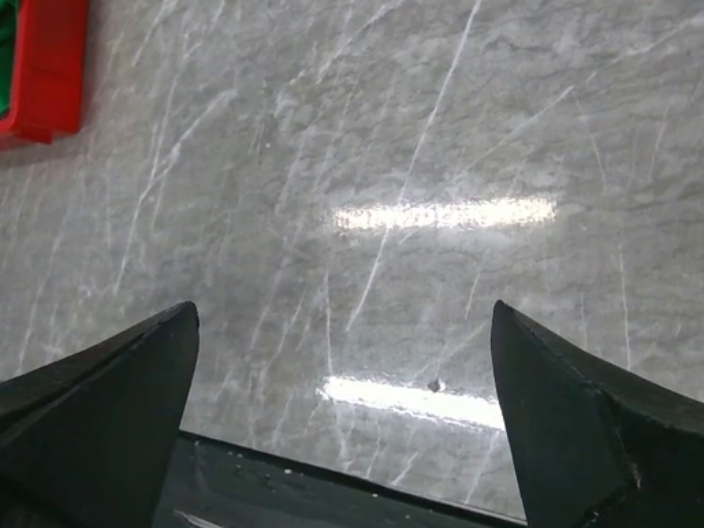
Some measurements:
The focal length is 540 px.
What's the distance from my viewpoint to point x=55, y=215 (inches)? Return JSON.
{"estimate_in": 25.1}
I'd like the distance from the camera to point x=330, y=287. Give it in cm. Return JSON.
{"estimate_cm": 41.4}
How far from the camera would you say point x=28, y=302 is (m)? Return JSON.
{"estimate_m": 0.663}
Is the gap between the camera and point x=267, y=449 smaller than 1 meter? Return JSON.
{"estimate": true}
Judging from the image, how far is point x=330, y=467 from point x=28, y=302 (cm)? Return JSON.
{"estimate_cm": 47.3}
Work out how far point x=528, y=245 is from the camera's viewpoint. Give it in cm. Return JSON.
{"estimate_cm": 33.2}
